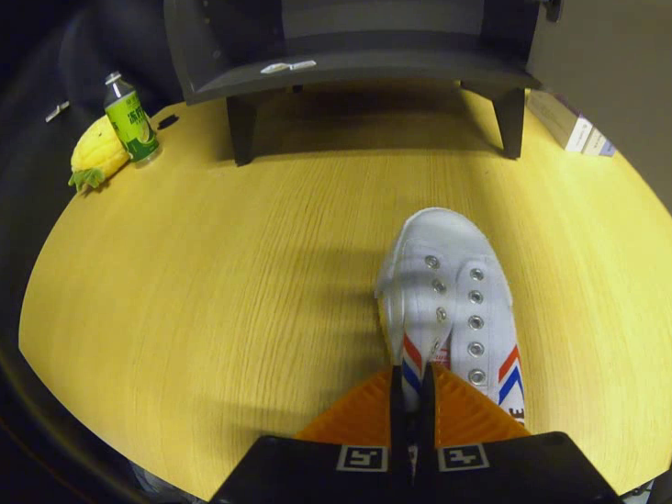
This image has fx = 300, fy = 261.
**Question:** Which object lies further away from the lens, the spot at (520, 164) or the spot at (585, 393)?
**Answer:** The spot at (520, 164) is the more distant one.

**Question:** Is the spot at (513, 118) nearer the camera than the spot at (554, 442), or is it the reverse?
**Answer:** Should be the spot at (554, 442).

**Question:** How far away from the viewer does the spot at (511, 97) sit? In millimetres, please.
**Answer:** It's roughly 235 mm from the lens.

